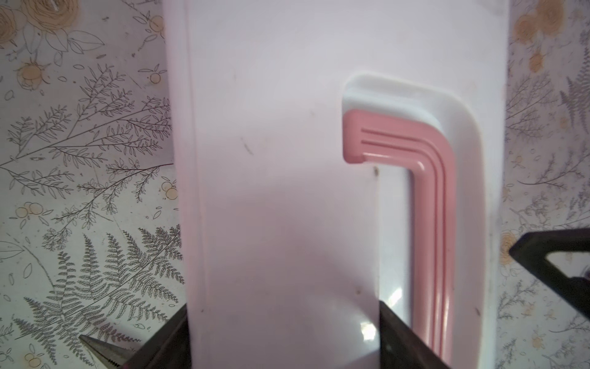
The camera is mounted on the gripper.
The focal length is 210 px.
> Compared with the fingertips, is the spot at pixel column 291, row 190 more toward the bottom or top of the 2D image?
top
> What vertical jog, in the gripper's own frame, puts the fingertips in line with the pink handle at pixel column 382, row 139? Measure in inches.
2.7 inches up
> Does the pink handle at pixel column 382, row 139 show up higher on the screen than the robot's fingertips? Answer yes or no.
yes
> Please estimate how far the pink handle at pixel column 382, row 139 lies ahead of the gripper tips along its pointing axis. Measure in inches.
0.7 inches
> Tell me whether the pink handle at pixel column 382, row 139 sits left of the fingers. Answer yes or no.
no
